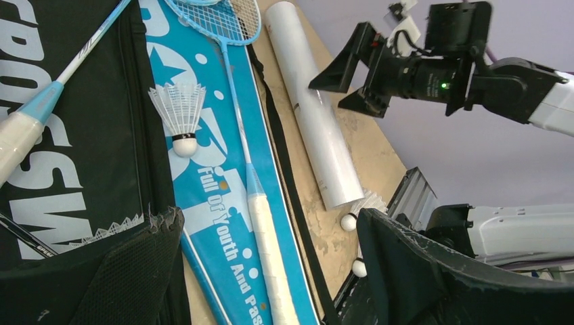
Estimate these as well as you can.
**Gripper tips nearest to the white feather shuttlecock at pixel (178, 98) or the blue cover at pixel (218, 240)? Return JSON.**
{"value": "blue cover"}

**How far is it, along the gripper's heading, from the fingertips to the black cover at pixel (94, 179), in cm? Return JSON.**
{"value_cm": 9}

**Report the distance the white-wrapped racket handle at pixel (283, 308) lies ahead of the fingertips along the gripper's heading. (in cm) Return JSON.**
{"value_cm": 2}

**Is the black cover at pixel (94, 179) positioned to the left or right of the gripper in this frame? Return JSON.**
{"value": "left"}

